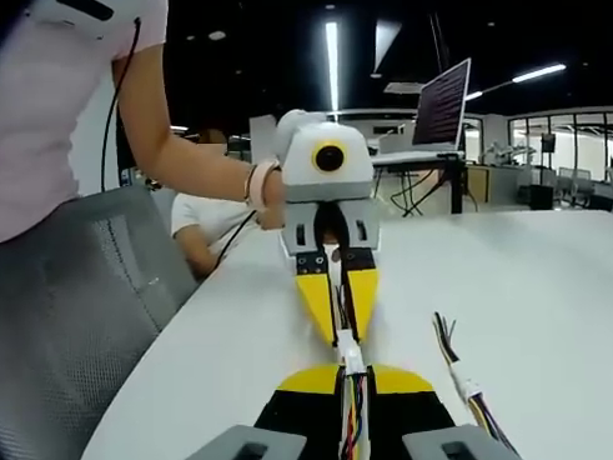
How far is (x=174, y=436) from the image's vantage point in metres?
0.116

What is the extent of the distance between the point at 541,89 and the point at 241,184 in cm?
628.5

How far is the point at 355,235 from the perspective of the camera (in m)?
0.200

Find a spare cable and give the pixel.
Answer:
(467, 390)

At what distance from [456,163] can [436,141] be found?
130 millimetres

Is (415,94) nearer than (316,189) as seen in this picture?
No

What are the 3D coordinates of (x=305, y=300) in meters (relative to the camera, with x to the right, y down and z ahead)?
(-0.001, 0.044, 0.163)

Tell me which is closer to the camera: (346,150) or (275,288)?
(346,150)

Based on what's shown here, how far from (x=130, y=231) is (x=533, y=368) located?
0.421m

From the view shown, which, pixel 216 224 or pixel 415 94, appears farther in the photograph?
pixel 415 94

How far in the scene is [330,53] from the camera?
3214 mm

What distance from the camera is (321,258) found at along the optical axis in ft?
0.609

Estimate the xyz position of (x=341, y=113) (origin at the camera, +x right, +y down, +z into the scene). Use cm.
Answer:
(71.8, -270.8, 566.2)

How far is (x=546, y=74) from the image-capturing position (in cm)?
247.8

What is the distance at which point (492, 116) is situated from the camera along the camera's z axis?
456.6 centimetres

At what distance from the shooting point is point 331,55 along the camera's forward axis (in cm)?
328.7

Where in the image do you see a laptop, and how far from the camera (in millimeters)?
(442,101), 578 millimeters

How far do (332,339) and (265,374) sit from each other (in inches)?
2.83

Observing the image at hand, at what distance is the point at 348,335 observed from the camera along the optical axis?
14.5 centimetres

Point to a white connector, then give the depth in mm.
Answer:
(350, 353), 131 mm
